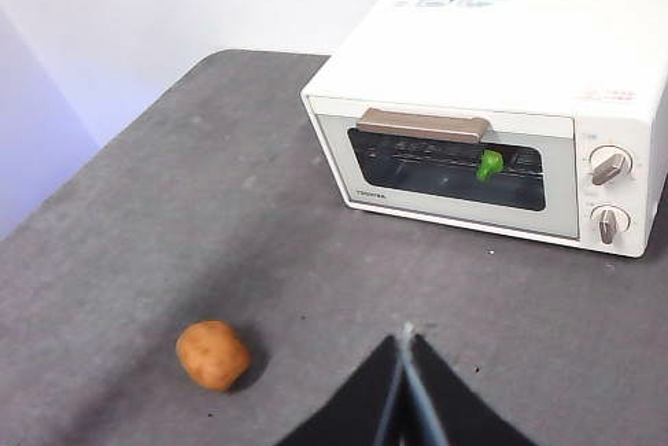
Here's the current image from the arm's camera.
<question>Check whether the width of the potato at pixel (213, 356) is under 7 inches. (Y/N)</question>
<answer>Y.</answer>
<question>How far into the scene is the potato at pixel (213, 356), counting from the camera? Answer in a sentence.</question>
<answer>The potato at pixel (213, 356) sits 24.9 inches from the camera.</answer>
